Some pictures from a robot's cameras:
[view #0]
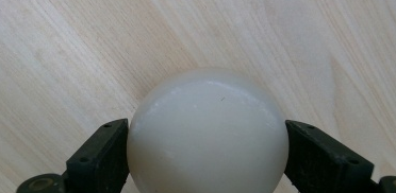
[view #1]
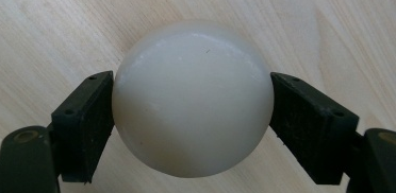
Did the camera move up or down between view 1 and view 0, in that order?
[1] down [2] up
[2]
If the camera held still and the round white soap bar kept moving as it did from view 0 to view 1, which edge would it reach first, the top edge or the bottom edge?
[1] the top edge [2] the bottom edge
[1]
